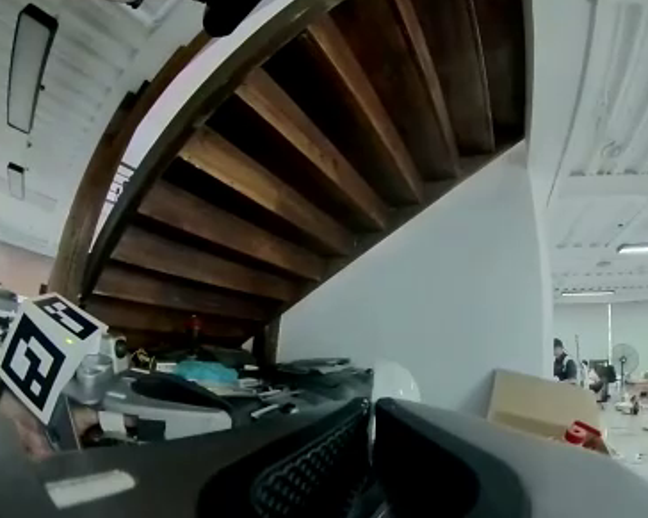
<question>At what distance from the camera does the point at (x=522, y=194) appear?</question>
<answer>131.3 cm, roughly.</answer>
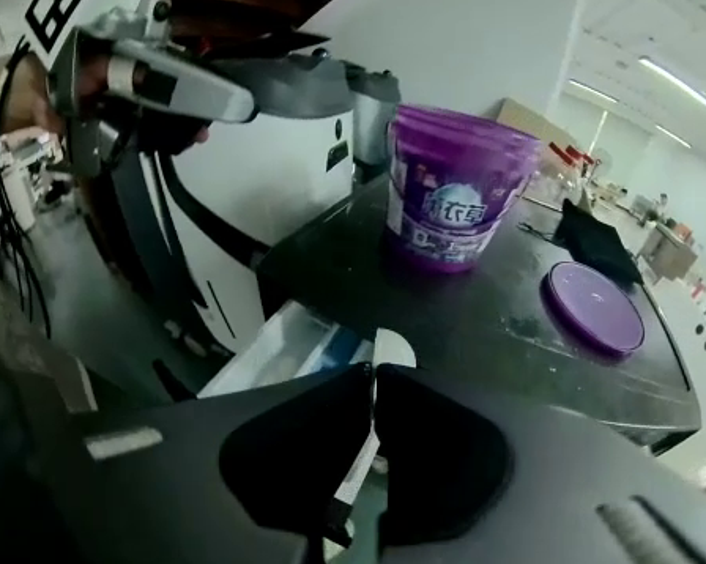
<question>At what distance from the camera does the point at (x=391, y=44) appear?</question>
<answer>95.9 cm, roughly.</answer>
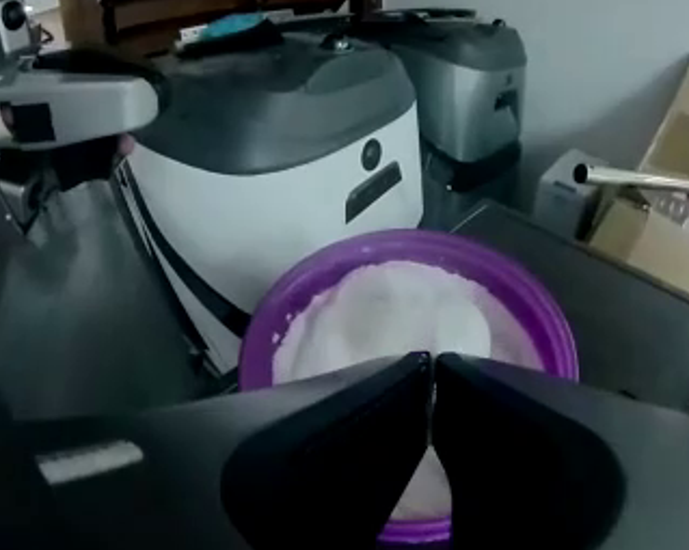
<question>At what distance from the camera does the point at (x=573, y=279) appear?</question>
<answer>35.6 cm, roughly.</answer>
